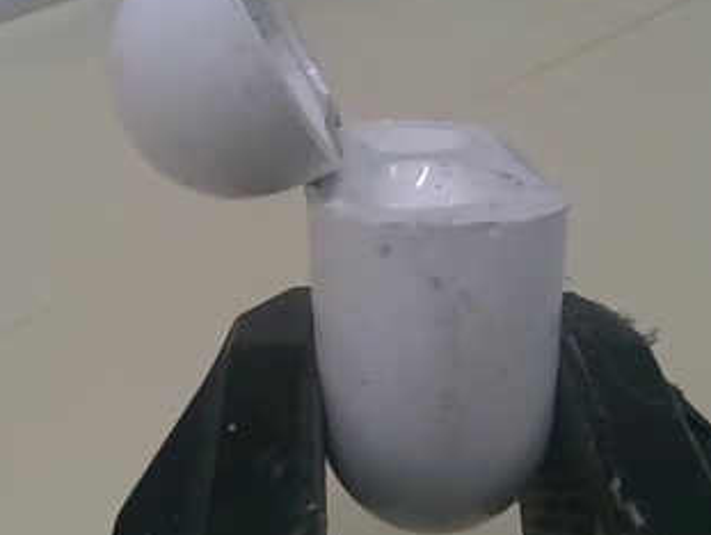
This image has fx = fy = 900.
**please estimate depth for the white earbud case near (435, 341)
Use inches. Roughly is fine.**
3

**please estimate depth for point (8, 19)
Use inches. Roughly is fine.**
19

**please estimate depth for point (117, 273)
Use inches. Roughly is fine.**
11

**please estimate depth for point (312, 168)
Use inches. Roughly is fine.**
3

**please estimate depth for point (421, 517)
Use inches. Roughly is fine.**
3

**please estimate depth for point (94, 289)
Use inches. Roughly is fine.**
11

